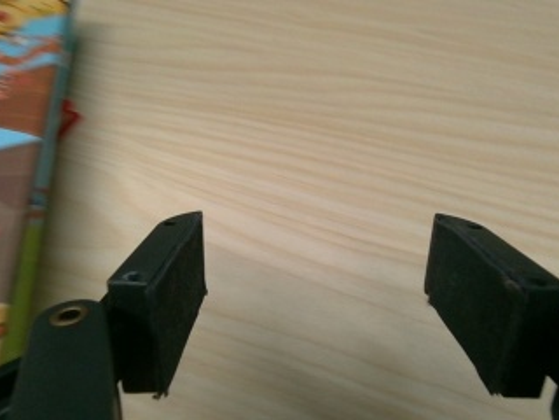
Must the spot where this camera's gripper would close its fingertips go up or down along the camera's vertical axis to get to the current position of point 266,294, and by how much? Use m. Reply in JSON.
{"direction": "down", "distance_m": 0.023}

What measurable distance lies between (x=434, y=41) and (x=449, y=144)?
0.280ft

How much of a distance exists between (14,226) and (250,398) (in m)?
0.087

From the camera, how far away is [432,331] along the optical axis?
0.121m

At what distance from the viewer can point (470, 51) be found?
0.213 metres

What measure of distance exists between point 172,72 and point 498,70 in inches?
6.94

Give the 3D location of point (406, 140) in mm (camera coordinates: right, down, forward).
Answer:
(57, -31, 172)

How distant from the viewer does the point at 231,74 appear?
0.669ft

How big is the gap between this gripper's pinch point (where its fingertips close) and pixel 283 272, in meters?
0.028

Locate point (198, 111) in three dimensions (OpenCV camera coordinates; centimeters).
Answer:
(-4.0, -4.9, 18.7)

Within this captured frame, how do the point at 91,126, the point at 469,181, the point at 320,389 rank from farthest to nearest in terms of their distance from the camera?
the point at 91,126, the point at 469,181, the point at 320,389

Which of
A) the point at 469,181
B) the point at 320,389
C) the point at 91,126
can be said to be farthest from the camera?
the point at 91,126

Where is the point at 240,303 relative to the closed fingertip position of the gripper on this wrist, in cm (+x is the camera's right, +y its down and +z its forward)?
(-2.2, 2.5, 1.6)

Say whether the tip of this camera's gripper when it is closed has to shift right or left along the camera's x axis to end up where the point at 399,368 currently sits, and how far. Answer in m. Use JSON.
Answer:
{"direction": "right", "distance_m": 0.028}

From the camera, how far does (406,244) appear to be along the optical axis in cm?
14.1

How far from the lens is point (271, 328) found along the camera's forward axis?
0.404 ft

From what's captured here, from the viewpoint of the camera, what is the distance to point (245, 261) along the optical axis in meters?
0.138

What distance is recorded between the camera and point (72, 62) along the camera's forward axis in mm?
214

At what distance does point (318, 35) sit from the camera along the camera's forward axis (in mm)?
225

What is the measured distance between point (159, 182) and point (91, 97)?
2.95 inches

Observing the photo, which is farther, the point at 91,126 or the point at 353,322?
the point at 91,126

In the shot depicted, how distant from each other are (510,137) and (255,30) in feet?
0.501

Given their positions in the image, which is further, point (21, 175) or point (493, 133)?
point (493, 133)

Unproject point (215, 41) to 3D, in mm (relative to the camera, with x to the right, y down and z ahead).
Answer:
(-38, -100, 224)

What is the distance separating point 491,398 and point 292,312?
63mm

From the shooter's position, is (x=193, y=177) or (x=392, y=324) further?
(x=193, y=177)

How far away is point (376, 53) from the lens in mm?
213
